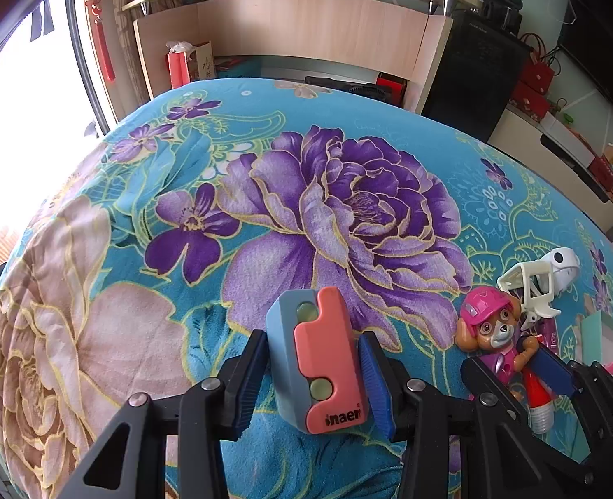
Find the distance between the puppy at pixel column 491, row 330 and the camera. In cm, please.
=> about 11.1cm
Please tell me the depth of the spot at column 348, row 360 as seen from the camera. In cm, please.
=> about 10.4cm
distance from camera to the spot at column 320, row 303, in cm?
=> about 11.8cm
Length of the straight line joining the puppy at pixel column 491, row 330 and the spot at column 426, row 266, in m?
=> about 0.062m
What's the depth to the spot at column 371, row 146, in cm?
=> about 22.2cm
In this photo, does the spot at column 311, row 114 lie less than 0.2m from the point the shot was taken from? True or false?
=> false
